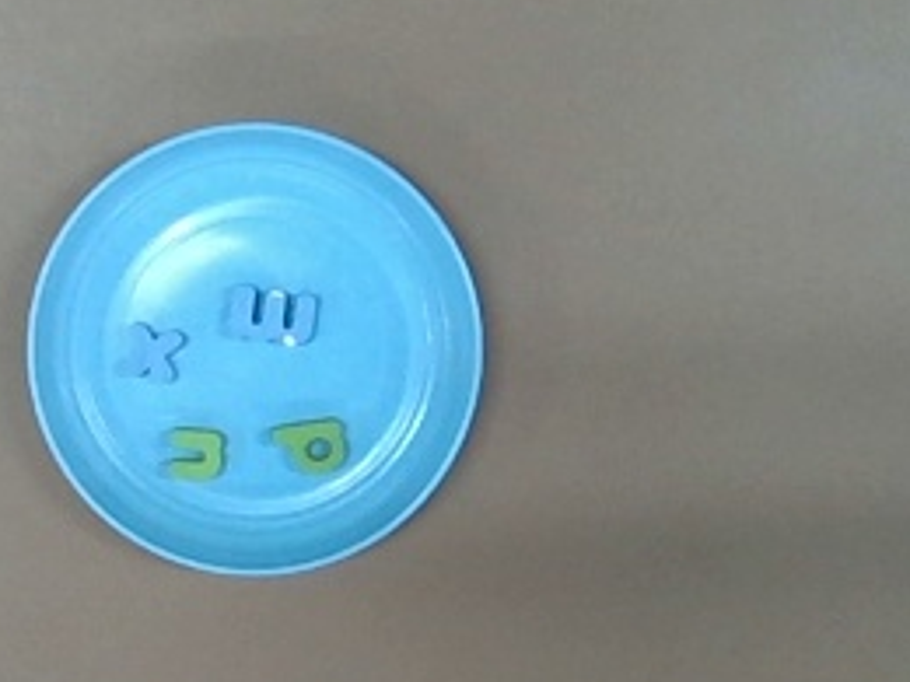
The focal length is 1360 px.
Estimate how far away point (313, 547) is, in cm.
61.1
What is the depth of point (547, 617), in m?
0.638
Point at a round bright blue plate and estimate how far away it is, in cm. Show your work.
Location: (85, 271)
Edges: (29, 349), (484, 349)
Size in pixels = 484 − 29 = 455 px
Physical size ≈ 20.0 cm
Depth = focal length × physical size / size in pixels = 1360 × 20.0 / 455 = 59.8 cm
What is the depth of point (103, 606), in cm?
63.6
